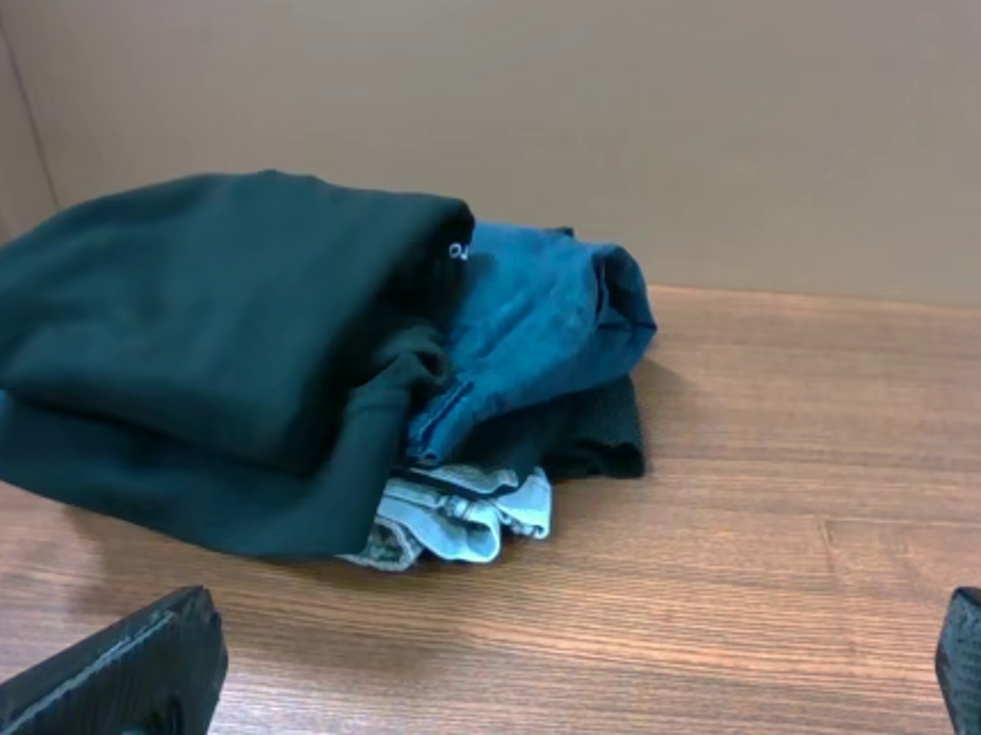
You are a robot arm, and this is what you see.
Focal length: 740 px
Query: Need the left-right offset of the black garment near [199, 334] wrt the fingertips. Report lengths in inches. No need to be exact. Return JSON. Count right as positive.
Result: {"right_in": -6}
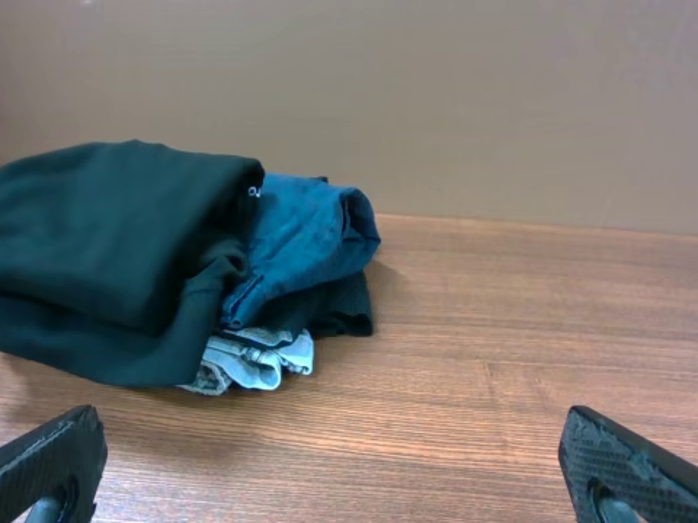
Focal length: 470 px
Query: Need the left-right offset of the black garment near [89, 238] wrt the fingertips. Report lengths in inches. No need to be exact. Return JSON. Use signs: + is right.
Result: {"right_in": -6}
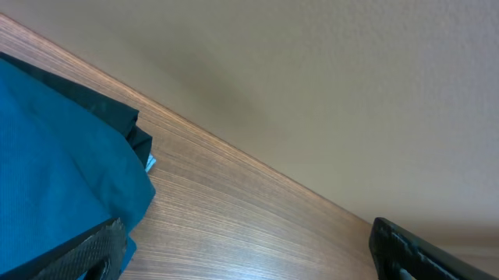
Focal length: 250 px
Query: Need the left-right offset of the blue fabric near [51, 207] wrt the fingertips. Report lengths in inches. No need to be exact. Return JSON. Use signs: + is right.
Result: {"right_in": -5}
